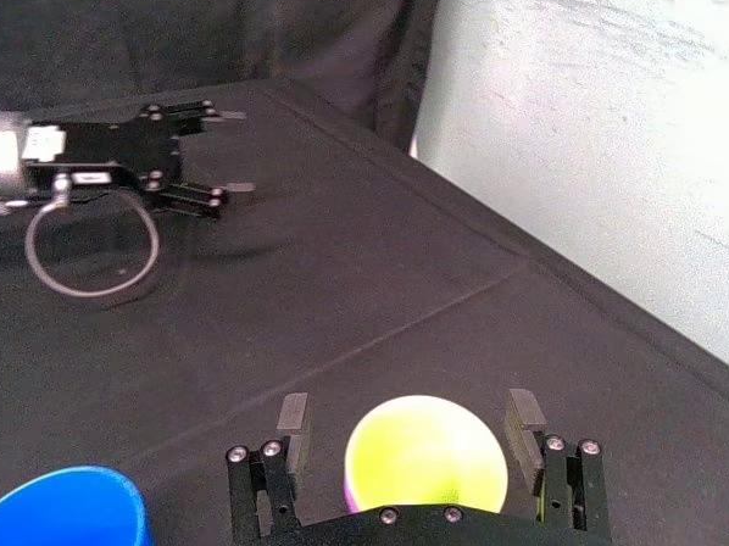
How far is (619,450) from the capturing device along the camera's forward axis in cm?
29.8

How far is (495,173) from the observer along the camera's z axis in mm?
865

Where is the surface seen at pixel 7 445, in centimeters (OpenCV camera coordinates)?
(-21.1, 10.3, 28.6)

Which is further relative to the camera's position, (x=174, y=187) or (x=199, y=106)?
(x=199, y=106)

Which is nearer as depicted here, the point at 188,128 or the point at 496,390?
the point at 496,390

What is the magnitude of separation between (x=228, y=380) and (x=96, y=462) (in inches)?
3.48

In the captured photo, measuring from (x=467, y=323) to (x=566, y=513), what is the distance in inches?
9.87

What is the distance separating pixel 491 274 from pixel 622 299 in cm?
11.4

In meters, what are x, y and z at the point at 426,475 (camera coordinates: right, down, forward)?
(0.029, 0.095, 0.222)

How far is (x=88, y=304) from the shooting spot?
0.382 meters

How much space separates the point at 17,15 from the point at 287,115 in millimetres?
343

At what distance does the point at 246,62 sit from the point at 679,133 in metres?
0.639

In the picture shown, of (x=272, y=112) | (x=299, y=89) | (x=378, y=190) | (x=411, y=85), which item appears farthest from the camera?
(x=411, y=85)

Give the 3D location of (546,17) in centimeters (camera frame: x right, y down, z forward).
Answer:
(26.3, -36.8, 68.6)

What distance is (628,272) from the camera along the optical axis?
693 mm

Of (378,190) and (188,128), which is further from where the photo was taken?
(378,190)

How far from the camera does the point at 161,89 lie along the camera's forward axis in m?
0.744

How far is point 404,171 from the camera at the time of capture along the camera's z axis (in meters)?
0.580

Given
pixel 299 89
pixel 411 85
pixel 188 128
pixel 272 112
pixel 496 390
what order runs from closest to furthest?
pixel 496 390 → pixel 188 128 → pixel 272 112 → pixel 299 89 → pixel 411 85

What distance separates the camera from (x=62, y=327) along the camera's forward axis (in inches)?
14.23

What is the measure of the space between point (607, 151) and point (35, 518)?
2.364 feet

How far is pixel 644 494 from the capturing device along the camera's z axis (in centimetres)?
27.6

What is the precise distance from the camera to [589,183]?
27.75 inches
